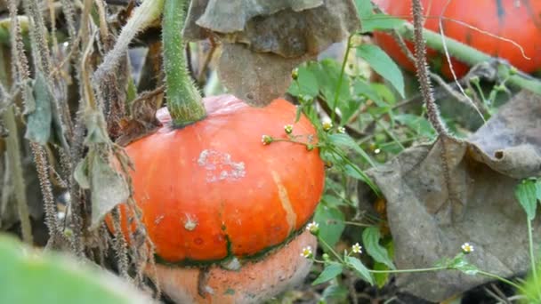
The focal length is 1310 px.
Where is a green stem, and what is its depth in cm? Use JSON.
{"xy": [341, 77], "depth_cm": 116.9}
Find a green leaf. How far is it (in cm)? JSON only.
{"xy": [40, 112], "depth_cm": 92.4}
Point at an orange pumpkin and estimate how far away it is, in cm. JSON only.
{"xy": [226, 182], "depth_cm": 100.7}
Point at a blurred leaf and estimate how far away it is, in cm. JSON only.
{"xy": [105, 188], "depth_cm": 91.1}
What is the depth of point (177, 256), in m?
1.034
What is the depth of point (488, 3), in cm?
132.4
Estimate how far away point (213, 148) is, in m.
1.016
